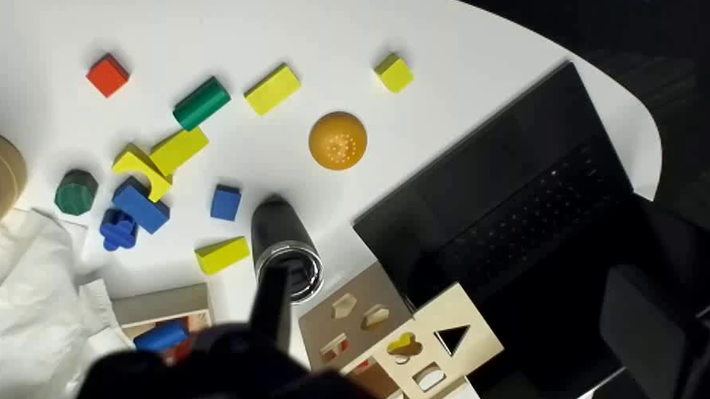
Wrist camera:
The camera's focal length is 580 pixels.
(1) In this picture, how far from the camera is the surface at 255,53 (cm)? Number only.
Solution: 64.4
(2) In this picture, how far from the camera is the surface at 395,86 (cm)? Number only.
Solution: 67.9
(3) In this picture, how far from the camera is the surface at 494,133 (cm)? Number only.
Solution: 74.4
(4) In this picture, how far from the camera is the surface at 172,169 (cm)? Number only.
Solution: 65.6
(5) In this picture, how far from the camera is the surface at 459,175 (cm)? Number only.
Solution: 75.4
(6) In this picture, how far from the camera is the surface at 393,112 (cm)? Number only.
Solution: 70.9
